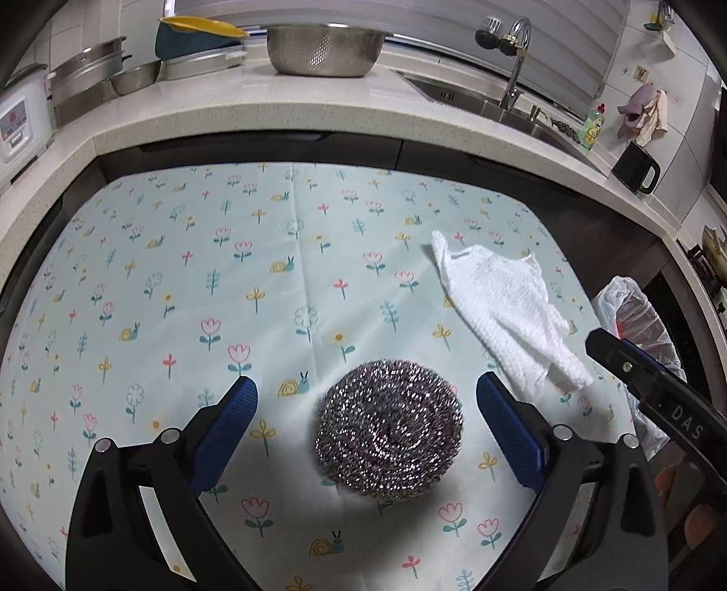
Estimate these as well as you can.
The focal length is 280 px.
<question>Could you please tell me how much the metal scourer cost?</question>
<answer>I can't tell from the photo.</answer>
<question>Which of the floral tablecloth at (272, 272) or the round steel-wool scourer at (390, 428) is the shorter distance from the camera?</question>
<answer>the round steel-wool scourer</answer>
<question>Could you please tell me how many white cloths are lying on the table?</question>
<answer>There is one white cloth lying on the table.</answer>
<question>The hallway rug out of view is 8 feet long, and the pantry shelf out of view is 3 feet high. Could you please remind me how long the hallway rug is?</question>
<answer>It is 8 feet long.</answer>
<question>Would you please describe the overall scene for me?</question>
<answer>This is a kitchen seen from above a table with a patterned cover, where a metallic scourer and a white cloth are lying. A curved, light-coloured counter behind it holds metal bowls and a sink with a tap. Two dark gripper fingers with blue pads reach in from the bottom of the view.</answer>
